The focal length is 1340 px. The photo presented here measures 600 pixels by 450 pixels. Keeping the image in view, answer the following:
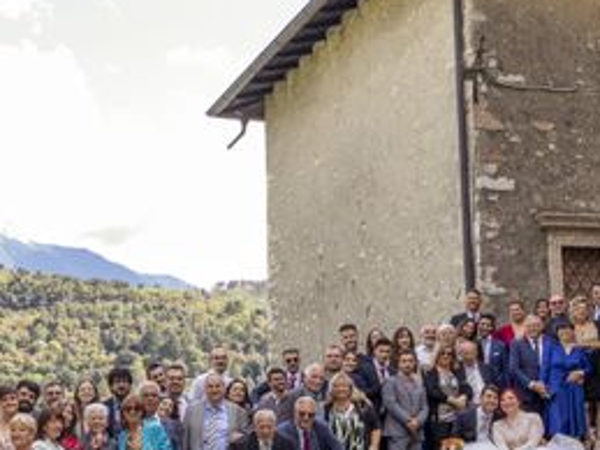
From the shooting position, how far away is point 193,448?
10997 millimetres

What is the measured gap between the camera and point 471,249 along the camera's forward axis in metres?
15.0

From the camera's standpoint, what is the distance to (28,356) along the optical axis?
43.3 m

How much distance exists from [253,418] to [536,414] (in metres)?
2.63

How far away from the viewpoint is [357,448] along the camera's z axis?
11.6m

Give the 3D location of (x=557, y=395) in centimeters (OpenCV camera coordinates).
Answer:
(235, 157, 1259)

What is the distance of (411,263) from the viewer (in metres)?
16.5

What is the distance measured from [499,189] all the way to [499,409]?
12.5 ft

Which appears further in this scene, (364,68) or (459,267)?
(364,68)

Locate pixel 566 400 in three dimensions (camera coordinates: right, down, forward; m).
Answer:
(2.45, 1.62, 12.69)

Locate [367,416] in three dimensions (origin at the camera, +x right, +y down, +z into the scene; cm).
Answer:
(58, 168, 1184)

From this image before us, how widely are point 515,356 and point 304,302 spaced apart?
765cm

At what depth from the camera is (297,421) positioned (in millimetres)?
11164

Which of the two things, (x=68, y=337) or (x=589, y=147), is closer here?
(x=589, y=147)

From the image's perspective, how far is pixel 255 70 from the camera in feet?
66.5

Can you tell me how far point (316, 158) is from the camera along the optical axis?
64.1 ft

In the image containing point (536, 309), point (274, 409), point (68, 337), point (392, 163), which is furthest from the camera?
point (68, 337)

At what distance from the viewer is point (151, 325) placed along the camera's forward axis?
47415 mm

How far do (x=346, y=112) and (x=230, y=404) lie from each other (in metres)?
7.93

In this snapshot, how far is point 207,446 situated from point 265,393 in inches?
47.8

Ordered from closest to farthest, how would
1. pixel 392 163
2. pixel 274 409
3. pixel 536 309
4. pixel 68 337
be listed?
pixel 274 409 → pixel 536 309 → pixel 392 163 → pixel 68 337

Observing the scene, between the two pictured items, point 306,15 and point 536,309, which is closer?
point 536,309

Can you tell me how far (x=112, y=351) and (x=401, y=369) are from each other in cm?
3395
